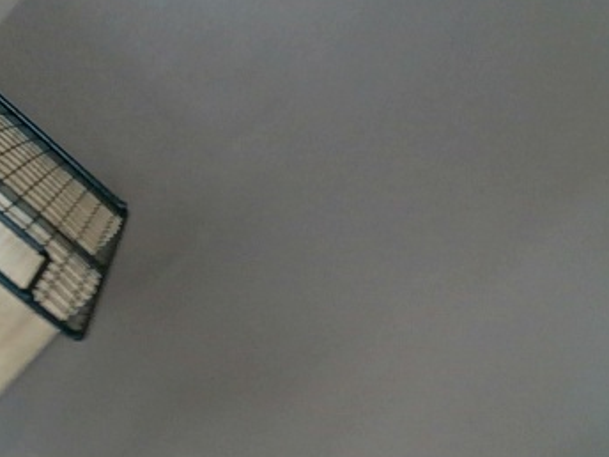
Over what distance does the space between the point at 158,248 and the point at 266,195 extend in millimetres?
93

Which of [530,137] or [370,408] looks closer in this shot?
[530,137]

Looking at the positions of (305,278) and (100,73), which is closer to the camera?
(100,73)

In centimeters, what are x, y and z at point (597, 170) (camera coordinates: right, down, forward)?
(22.7, -4.4, 56.4)

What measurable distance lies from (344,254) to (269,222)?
0.065 meters

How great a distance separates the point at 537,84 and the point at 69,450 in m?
0.474

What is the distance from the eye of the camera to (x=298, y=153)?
1.710 ft

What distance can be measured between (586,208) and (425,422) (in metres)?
0.220

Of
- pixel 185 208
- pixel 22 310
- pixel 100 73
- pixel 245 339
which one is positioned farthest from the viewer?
pixel 245 339

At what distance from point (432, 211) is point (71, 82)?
11.43 inches

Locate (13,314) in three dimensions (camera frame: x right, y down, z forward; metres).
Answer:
(-0.158, 0.046, 0.355)

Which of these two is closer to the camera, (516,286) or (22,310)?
(22,310)

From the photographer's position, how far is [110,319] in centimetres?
53.1

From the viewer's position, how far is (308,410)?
579 mm

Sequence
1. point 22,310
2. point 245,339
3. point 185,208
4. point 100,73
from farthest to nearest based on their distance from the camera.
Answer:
point 245,339, point 185,208, point 100,73, point 22,310

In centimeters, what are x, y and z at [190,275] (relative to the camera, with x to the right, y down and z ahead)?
(-9.0, 3.7, 53.2)

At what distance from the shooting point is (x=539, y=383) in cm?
60.7

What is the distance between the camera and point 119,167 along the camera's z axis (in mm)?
501

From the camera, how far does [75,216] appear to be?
0.415m

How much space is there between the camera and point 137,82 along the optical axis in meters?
0.488

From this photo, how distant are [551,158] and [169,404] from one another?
363 millimetres

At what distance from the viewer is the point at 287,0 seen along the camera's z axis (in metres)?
0.492

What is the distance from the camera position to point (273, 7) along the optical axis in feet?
1.613
